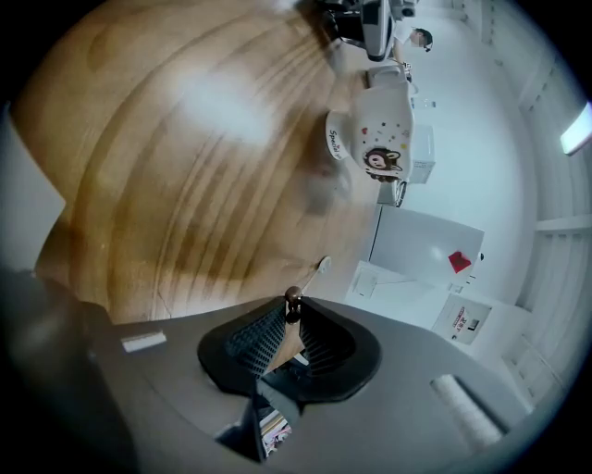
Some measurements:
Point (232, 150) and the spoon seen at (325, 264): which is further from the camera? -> The spoon seen at (325, 264).
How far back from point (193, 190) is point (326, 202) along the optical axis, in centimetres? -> 11.0 centimeters.
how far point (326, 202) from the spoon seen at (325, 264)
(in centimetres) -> 10.1 centimeters.
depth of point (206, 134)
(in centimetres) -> 6.0 centimeters.
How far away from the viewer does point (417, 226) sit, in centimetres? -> 86.6 centimeters.
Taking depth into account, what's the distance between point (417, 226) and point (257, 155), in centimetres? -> 123.0 centimeters.
